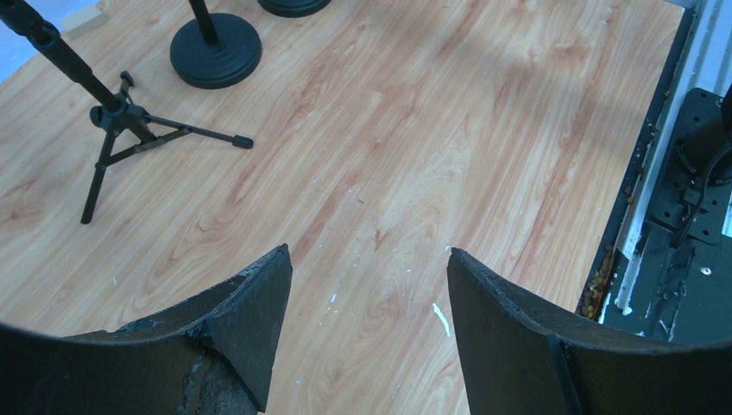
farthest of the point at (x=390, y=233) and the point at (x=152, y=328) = the point at (x=390, y=233)
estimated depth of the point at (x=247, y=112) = 44.3 cm
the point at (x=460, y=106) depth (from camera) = 45.0 cm
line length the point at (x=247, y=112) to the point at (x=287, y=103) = 4.8 cm
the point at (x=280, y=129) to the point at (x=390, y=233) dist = 17.8 cm
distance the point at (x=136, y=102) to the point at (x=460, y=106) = 39.1 cm
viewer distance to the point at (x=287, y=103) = 44.9 cm
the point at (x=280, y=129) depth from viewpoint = 43.5 cm
